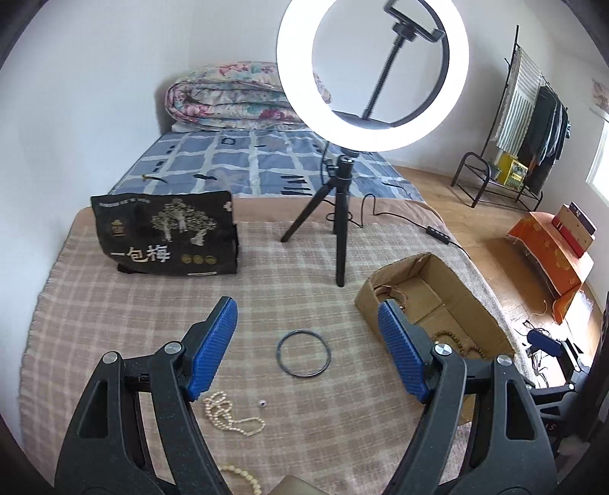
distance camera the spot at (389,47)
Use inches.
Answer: 43.8
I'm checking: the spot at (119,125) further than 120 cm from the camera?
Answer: No
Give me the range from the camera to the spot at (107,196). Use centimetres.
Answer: 24.1
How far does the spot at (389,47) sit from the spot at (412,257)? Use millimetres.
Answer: 1585
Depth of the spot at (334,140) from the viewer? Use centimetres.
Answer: 26.2
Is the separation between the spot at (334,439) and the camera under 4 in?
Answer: No
